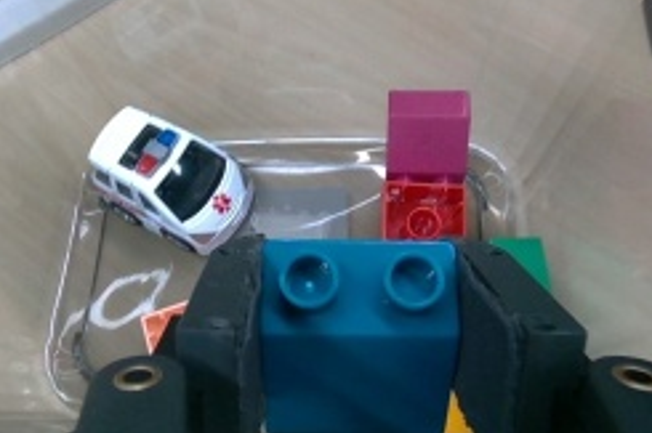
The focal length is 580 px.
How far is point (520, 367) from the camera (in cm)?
7.1
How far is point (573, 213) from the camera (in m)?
0.244
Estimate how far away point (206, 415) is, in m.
0.074
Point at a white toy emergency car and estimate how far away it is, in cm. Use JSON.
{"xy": [171, 184], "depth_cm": 22.3}
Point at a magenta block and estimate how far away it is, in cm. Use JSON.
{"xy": [429, 115], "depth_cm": 22.3}
